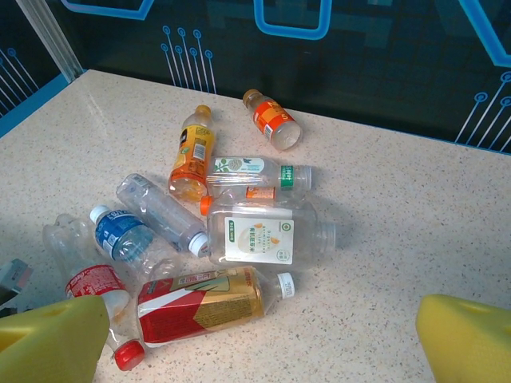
1. Compute the depth of the white-labelled bottle near [160, 211] in camera coordinates.
Around 0.455m.
2. narrower than 0.01m, the white cap near [200, 247]?
No
3. I'm curious how wide the white-labelled bottle near [160, 211] is.
Just about 0.056m.
